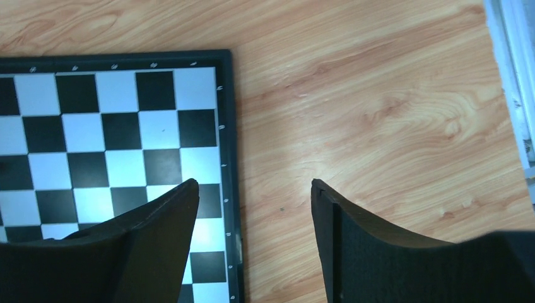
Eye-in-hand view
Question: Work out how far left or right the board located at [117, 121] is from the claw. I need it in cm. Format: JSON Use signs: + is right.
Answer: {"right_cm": -11.6}

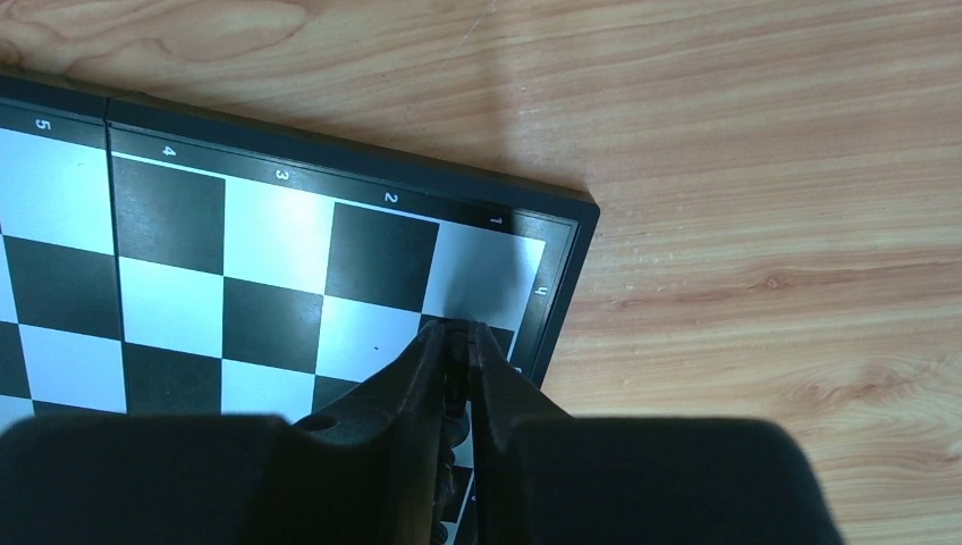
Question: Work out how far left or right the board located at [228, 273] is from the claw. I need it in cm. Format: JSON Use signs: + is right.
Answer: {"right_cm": -7.2}

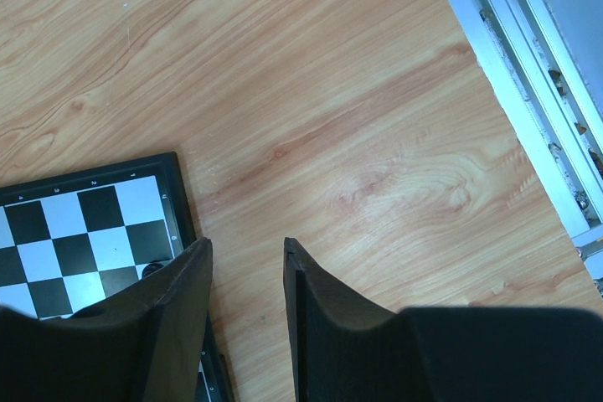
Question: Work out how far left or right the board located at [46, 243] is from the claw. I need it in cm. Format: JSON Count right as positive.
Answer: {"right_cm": -16.3}

